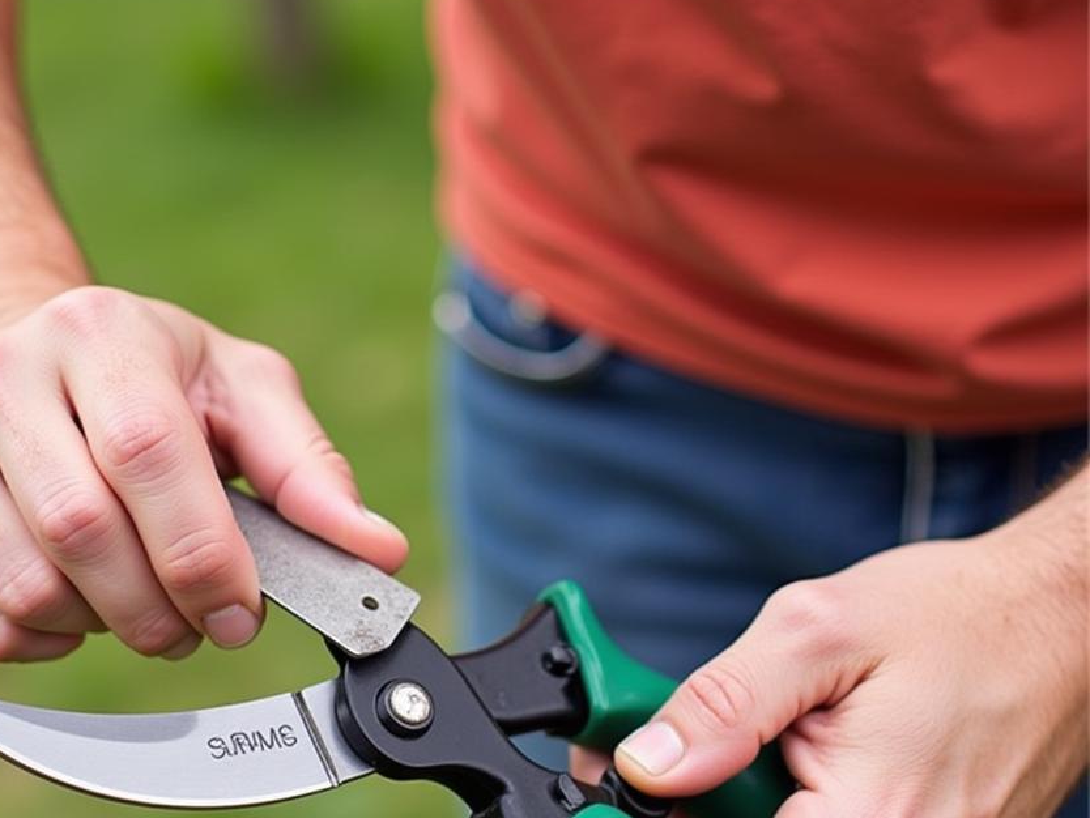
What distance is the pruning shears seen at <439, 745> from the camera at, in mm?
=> The depth is 577 mm.
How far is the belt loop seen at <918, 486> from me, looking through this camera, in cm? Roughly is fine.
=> About 68 cm from the camera.
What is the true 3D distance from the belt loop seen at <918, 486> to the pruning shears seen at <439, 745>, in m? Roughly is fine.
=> Roughly 0.16 m.
